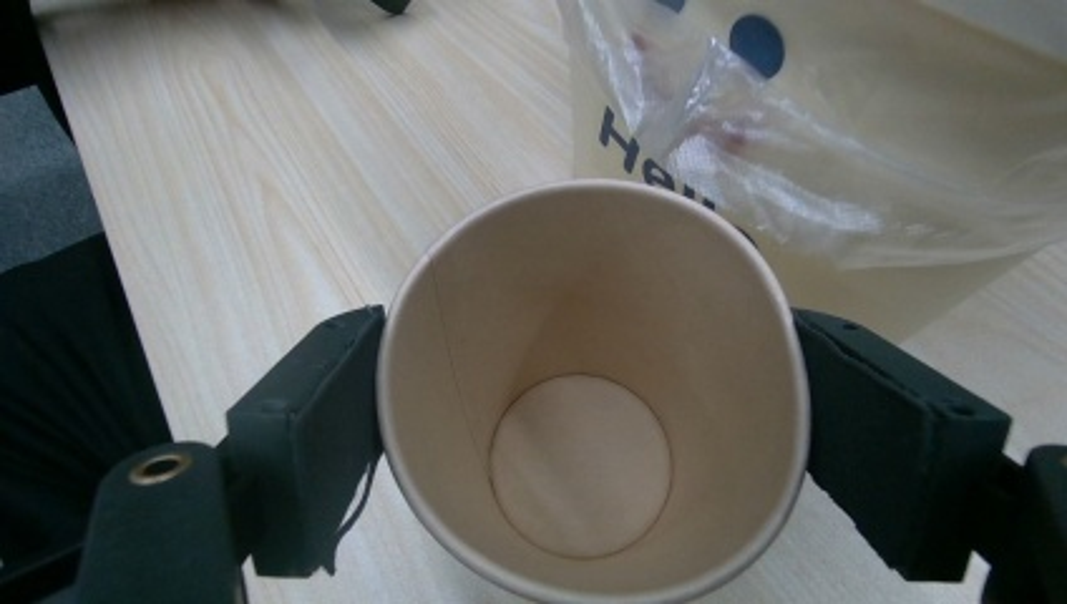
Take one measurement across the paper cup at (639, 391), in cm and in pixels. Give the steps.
Actual span ~ 6.6 cm
Edge pixels: (378, 391), (806, 391)
Span in pixels = 806 - 378 = 428 px
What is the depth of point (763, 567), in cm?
16.2
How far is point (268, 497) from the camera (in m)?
0.065
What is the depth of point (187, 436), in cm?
18.9
